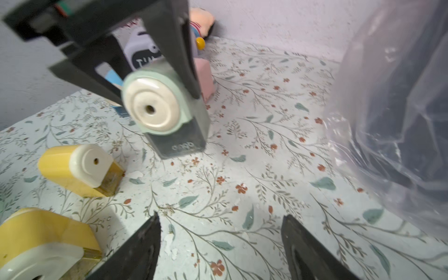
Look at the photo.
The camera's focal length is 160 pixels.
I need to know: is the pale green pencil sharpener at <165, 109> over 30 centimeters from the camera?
No.

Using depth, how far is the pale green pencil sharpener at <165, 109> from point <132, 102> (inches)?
1.1 inches.

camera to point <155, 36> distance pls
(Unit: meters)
0.103 meters.

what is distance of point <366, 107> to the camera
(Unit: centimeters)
18.9 centimeters.

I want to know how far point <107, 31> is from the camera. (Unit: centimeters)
10.0 centimeters.

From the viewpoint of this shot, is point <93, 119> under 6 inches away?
No.

